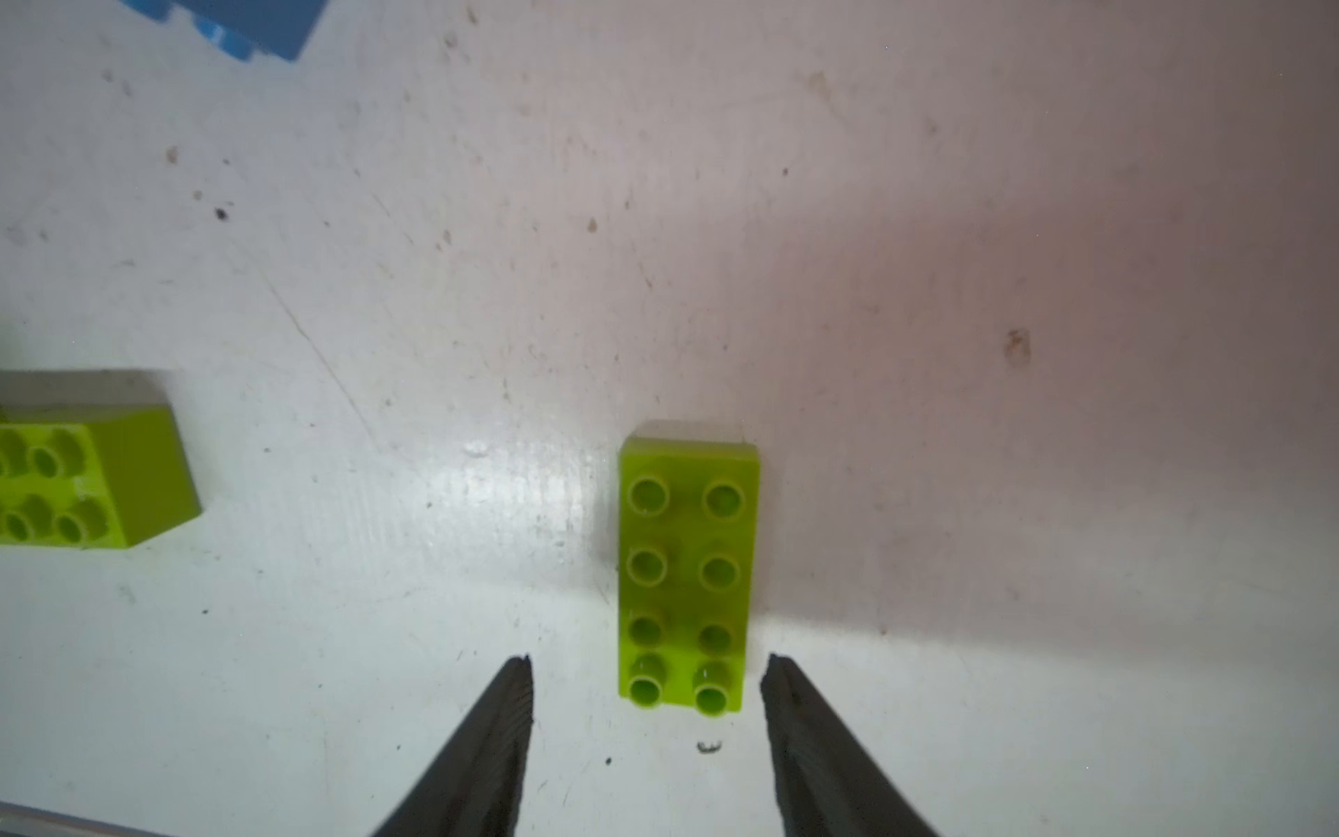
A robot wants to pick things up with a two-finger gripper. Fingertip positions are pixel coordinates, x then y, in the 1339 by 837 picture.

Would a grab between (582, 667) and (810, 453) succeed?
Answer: No

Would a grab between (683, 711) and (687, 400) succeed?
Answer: Yes

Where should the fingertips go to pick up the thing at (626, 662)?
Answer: [[578, 562], [791, 582]]

